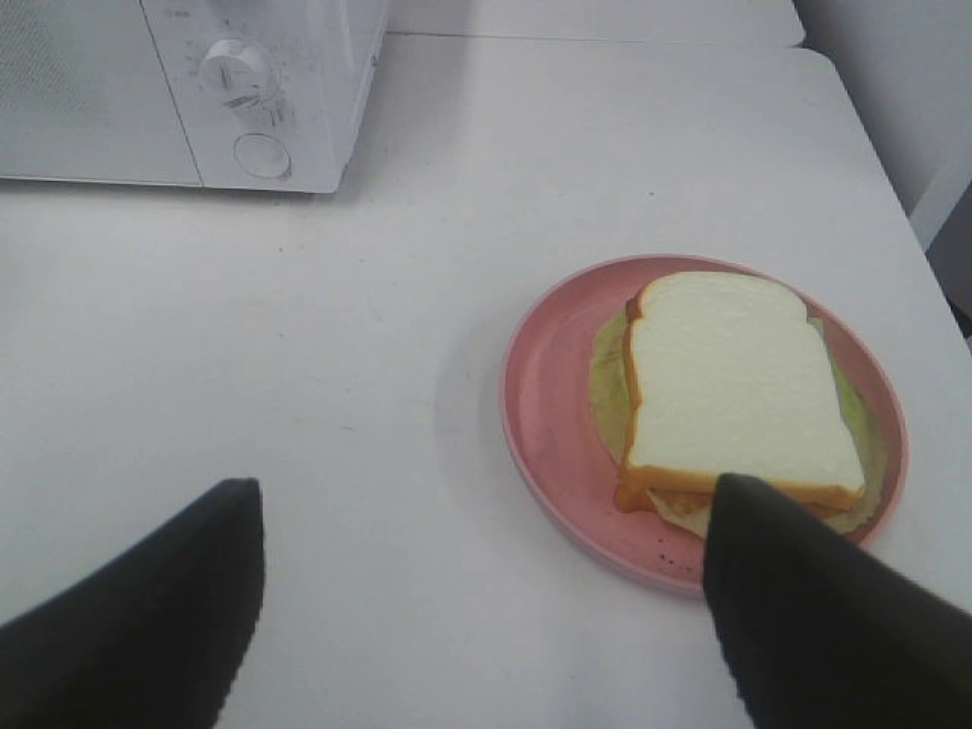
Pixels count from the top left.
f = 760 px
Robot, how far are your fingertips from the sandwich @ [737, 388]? about 28.8 centimeters
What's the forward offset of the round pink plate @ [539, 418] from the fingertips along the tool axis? about 27.6 centimeters
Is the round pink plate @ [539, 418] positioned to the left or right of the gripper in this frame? right
